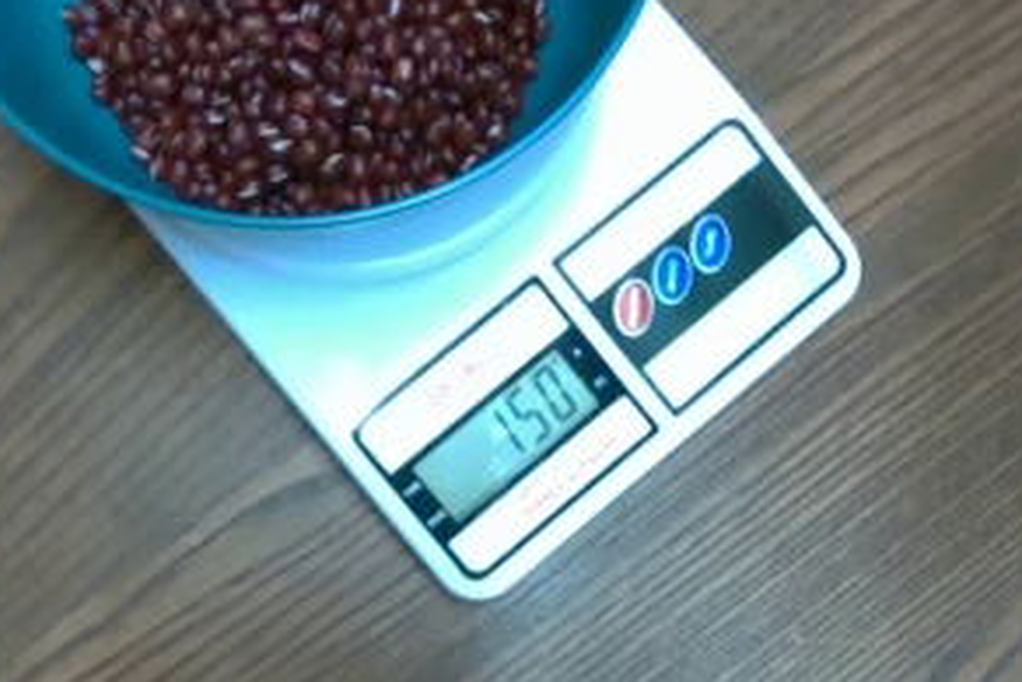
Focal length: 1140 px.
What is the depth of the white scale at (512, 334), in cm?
32.2
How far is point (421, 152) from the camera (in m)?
0.280
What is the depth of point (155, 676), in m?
0.324
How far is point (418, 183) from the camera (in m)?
0.280
